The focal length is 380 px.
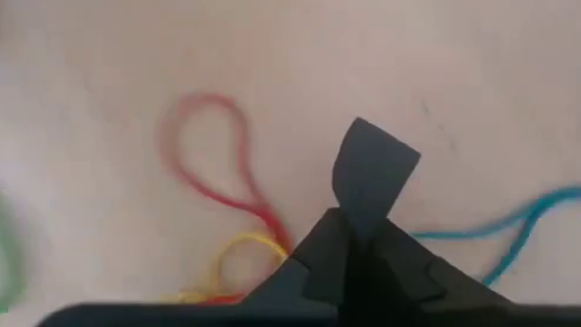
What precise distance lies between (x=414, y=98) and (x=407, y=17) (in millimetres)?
33

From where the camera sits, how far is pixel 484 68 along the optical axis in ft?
0.470

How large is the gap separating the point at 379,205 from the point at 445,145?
2.56 inches

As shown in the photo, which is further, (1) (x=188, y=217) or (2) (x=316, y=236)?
(1) (x=188, y=217)

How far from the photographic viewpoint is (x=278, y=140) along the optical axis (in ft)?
0.505

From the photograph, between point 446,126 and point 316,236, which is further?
point 446,126

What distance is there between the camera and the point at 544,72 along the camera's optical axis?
0.140 meters

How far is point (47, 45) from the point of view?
0.562 feet

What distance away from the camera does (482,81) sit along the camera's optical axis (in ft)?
0.470

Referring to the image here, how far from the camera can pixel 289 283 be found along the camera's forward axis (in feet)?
0.208

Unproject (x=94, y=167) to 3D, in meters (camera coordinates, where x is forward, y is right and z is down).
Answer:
(0.165, -0.082, 0.002)

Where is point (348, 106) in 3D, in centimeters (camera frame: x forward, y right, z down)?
(15.0, 2.3, -2.2)

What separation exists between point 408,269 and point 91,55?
0.524 feet

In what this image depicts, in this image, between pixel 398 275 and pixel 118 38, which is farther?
pixel 118 38

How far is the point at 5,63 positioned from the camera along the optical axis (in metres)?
0.174

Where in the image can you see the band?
(373, 166)

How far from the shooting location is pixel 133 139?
0.535 ft

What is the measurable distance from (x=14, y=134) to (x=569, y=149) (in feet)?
0.741
